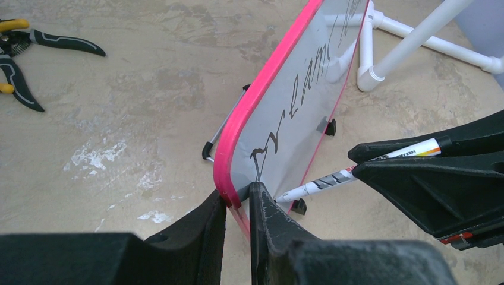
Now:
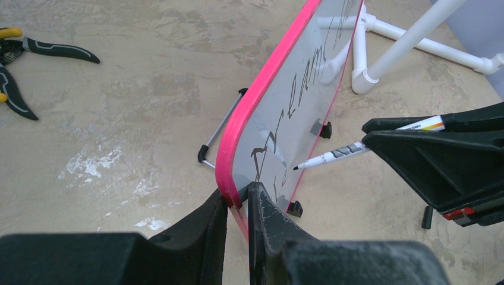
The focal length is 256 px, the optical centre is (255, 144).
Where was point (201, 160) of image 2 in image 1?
[205, 157]
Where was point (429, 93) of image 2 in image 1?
[435, 92]
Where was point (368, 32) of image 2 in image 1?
[375, 29]
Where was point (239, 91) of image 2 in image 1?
[243, 88]
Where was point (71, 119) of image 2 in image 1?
[77, 111]
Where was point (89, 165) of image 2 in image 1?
[94, 157]
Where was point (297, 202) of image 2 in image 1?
[301, 200]
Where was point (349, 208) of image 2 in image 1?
[352, 205]
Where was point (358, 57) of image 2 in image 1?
[364, 55]
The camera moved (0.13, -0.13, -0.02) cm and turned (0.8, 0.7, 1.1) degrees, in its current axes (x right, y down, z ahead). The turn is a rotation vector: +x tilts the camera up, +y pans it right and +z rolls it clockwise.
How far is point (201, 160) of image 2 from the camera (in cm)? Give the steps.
Same point in image 1: (205, 157)
Lens distortion: small
Without the rotation = (205, 157) rotated by (-0.8, -0.7, -1.1) degrees = (202, 162)
Disparity in y = 162 - 160 = 2 px, too small to triangulate
Estimated depth ~ 37.2 cm
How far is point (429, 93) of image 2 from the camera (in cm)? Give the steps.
Same point in image 1: (435, 92)
Lens distortion: small
Without the rotation = (435, 92) rotated by (-0.8, -0.7, -1.1) degrees = (429, 93)
Disparity in x = 429 - 429 = 0 px, too small to triangulate
Estimated depth ~ 56.1 cm
